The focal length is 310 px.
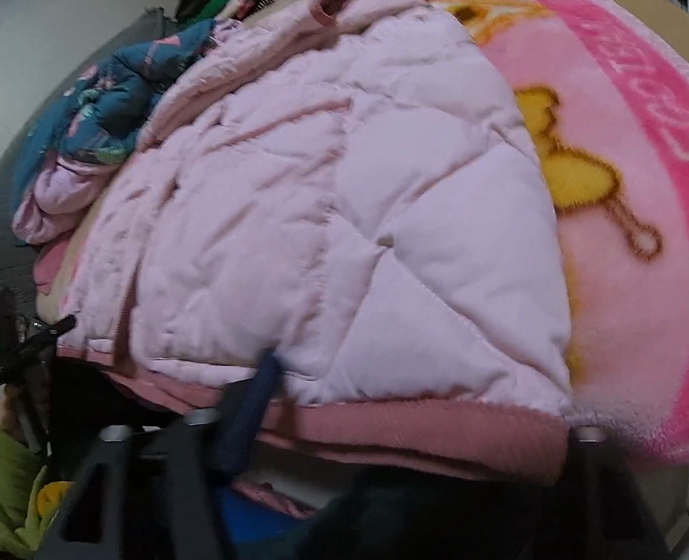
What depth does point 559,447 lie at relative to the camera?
5.0cm

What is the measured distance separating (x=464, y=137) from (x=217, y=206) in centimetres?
13.4

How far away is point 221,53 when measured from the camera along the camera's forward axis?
34.6cm

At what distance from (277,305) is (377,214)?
0.05 metres

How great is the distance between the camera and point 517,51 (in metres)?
0.17

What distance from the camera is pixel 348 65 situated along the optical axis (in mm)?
205

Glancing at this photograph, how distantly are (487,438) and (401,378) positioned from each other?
3.0cm

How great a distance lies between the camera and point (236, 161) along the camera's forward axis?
0.606 ft

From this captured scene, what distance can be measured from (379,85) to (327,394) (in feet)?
0.56

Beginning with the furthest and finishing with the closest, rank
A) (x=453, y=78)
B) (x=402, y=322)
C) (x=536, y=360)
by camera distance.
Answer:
(x=453, y=78)
(x=402, y=322)
(x=536, y=360)

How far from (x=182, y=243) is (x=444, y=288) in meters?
0.15

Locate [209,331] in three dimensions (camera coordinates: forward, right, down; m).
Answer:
(0.136, -0.064, 0.025)

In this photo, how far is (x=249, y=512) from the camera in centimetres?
28.8

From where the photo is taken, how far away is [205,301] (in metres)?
0.14

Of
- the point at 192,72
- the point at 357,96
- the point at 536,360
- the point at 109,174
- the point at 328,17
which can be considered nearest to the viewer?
the point at 536,360

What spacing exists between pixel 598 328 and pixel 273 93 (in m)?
0.30

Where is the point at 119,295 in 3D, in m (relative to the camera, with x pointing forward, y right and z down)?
(0.235, -0.211, 0.015)

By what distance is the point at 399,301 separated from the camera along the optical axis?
9.0 centimetres

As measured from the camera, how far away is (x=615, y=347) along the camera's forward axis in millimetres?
77

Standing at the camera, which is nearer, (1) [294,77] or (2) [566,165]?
(2) [566,165]

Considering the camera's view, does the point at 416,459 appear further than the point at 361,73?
No

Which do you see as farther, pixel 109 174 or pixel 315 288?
pixel 109 174

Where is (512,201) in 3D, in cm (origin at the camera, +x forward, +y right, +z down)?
(8.5, 5.3, -2.5)
